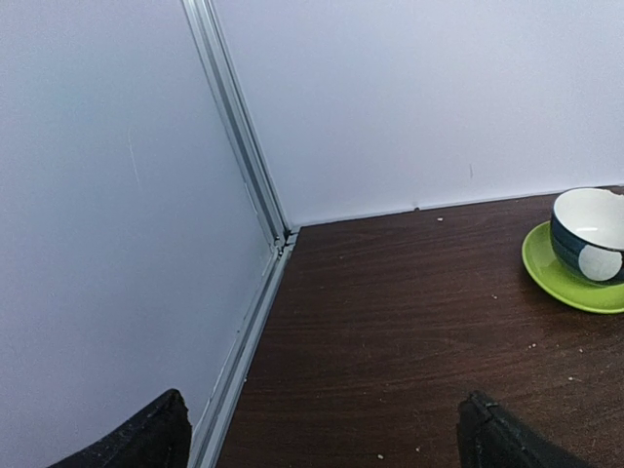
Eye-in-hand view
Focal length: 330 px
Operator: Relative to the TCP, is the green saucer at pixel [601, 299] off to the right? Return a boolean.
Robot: True
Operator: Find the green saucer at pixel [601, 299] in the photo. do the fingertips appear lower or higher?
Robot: Lower
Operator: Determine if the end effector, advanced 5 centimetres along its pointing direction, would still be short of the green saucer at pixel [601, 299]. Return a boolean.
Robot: True
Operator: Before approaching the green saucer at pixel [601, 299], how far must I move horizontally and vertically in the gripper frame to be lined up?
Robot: 25.8 centimetres to the right / 5.3 centimetres down
